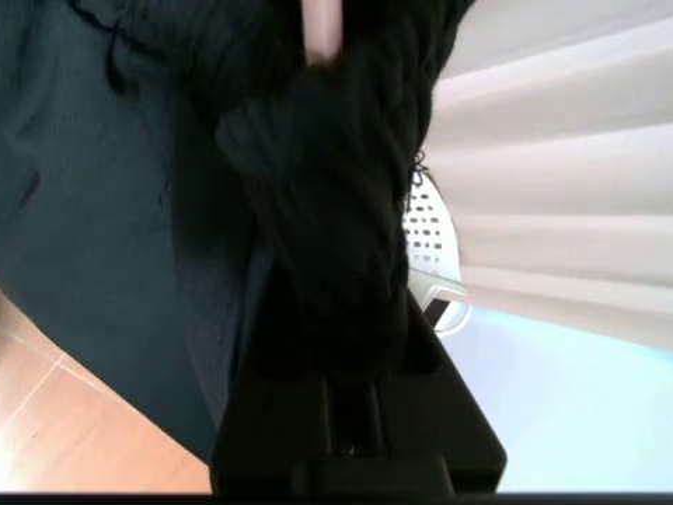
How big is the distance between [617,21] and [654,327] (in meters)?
0.693

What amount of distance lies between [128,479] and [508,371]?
3.313 ft

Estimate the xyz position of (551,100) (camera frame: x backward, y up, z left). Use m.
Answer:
(-0.676, 0.219, -0.308)

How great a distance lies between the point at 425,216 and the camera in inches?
46.24

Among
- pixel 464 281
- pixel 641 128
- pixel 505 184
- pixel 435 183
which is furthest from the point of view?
pixel 464 281

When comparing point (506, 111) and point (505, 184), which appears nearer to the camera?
point (506, 111)

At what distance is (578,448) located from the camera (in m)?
1.021

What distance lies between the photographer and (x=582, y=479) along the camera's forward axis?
98.1 centimetres

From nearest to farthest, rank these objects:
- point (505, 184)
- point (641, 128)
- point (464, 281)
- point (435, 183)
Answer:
point (641, 128)
point (505, 184)
point (435, 183)
point (464, 281)

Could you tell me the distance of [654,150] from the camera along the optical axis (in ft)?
2.087

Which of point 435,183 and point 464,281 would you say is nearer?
point 435,183

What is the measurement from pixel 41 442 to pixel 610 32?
4.051ft

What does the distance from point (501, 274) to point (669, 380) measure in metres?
0.396

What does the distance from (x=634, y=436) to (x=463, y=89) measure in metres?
0.793

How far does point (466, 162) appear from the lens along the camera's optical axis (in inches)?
35.76

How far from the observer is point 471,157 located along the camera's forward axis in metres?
0.879

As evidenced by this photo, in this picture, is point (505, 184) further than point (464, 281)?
No

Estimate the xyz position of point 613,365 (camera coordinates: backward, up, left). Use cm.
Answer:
(-108.5, -25.9, -63.0)

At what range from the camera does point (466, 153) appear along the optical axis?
2.882 feet

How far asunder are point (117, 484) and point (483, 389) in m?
0.967

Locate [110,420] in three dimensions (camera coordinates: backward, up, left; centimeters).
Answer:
(-101.6, -39.8, 53.5)

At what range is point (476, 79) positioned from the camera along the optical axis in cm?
69.3

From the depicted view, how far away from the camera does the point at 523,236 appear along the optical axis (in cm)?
100.2
